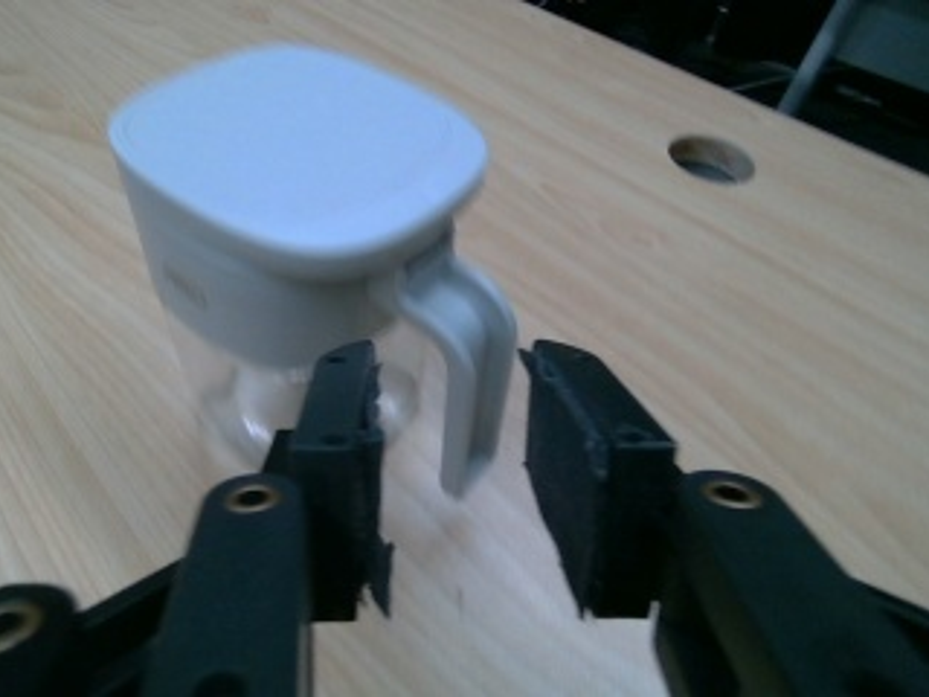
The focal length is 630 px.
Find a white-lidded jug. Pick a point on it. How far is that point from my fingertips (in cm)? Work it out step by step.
Where the fingertips would meet: pixel (449, 385), depth ~ 11.2 cm
White-lidded jug: pixel (303, 166), depth ~ 15.0 cm
Forward = object depth - fingertip depth = 15.0 - 11.2 = 3.8 cm
Right of the fingertips ~ -3.2 cm
Down from the fingertips ~ -5.0 cm
Distance = sqrt(forward**2 + right**2 + down**2) = sqrt(3.8**2 + (-3.2)**2 + (-5.0)**2) = 7.0 cm
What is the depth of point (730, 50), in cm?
185.9
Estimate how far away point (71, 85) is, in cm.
37.9
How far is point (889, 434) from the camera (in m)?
0.248
